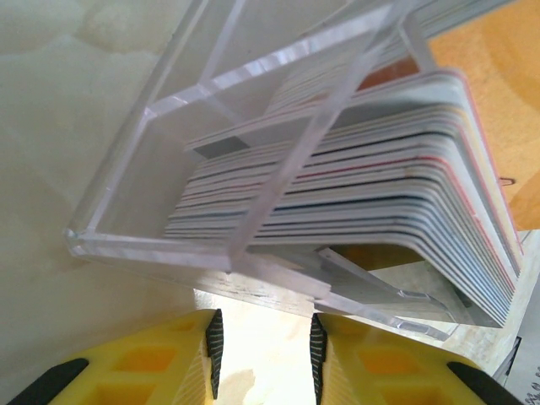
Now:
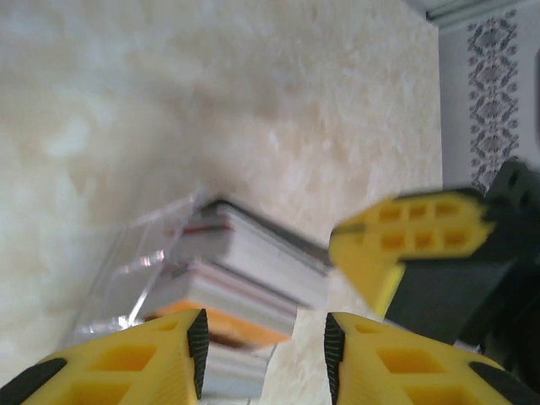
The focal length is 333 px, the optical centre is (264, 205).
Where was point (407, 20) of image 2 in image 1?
out of view
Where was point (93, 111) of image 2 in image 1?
out of view
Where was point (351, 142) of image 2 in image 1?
out of view
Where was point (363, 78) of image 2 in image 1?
out of view
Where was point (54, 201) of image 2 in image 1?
out of view
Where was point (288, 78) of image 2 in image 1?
out of view
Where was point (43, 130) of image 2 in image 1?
out of view
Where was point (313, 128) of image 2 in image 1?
out of view
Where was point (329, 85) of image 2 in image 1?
out of view
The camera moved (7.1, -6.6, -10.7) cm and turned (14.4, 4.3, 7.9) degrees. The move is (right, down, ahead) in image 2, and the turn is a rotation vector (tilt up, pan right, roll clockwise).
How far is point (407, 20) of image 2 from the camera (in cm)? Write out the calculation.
In image 1: out of view, so can't triangulate
Depth ≈ 48.8 cm
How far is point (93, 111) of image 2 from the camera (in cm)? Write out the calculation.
In image 1: out of view, so can't triangulate
Depth ≈ 18.5 cm
